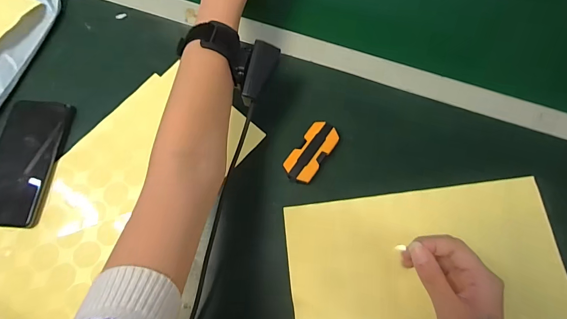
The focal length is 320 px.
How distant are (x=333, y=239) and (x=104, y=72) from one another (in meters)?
0.392

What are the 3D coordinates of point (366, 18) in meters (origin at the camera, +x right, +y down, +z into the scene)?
(0.205, -0.344, 0.762)

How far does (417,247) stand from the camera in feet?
0.899

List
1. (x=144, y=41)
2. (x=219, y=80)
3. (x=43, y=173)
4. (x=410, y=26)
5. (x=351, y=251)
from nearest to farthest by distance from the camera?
1. (x=219, y=80)
2. (x=351, y=251)
3. (x=43, y=173)
4. (x=144, y=41)
5. (x=410, y=26)

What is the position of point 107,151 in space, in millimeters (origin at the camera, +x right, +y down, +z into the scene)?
(-223, -11, 435)

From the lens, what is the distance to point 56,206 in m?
0.414

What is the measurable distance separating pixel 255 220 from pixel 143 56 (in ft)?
0.942

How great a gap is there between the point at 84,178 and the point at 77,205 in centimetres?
3.3

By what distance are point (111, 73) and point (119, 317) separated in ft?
1.230

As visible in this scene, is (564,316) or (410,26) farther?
(410,26)

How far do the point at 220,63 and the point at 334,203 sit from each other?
0.202 meters

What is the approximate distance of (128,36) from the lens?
1.591ft

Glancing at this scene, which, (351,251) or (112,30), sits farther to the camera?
(112,30)

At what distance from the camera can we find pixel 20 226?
405 mm

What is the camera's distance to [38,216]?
16.12 inches

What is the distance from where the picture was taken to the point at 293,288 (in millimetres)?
363

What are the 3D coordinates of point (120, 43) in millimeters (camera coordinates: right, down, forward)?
(-233, -168, 485)

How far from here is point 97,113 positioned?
0.458 metres

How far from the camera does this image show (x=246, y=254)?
0.393m

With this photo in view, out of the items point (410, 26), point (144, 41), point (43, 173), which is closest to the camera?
point (43, 173)

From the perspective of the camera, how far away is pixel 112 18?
49.0 centimetres

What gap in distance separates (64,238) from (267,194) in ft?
0.790
